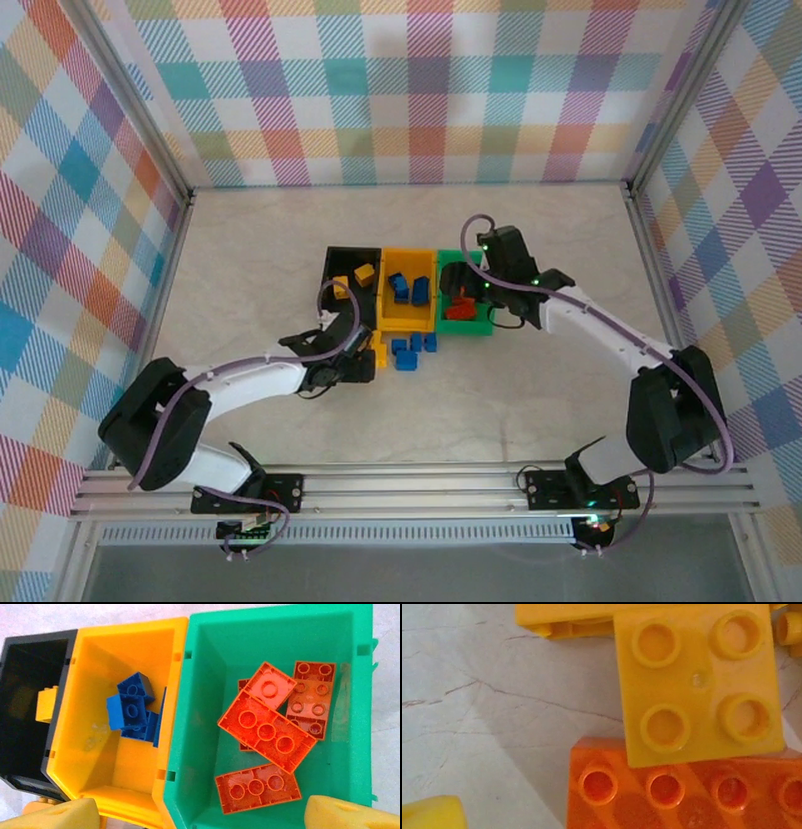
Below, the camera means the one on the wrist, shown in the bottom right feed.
In the tool frame, what's the up/down move from the current aim to the orange brick at (693, 812) in mm? Just the number. Count down as positive. -> -2
Relative to the gripper, is the orange brick at (693, 812) on the left? -> no
What depth would a depth sensor at the camera report for the orange brick at (693, 812) in mm? Just the number. -> 91
